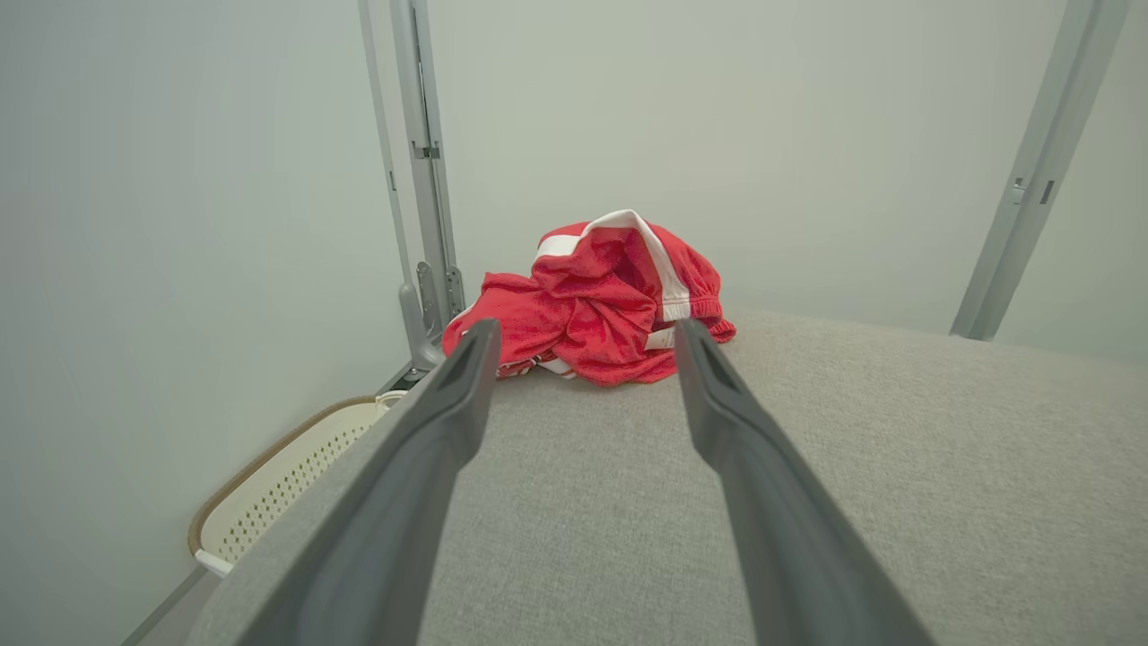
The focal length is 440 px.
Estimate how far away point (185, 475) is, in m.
0.494
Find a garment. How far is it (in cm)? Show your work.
Pixel: (620, 279)
Edges: (557, 230), (603, 385)
Apparent span = √((603 − 557)² + (385 − 230)²) = 162 px
Physical span ≈ 13.3 cm
Distance = focal length × physical span ÷ apparent span = 440 × 13.3 ÷ 162 = 36.1 cm
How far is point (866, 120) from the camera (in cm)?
63.1
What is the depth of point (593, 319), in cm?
35.5
